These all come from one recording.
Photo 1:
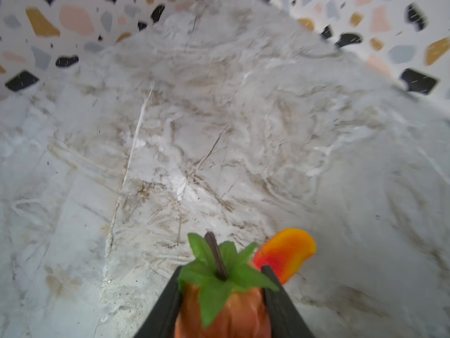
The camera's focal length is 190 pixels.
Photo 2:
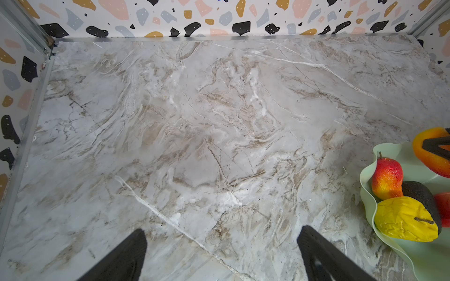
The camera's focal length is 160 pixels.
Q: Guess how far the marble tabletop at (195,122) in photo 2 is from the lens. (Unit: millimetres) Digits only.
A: 345
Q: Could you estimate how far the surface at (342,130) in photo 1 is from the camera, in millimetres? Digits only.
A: 317
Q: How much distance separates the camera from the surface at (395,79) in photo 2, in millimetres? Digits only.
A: 460
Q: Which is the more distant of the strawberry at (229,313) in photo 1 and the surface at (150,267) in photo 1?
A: surface at (150,267) in photo 1
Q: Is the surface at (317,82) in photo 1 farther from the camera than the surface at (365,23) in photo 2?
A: No.
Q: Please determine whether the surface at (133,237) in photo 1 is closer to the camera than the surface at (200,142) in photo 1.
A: Yes.
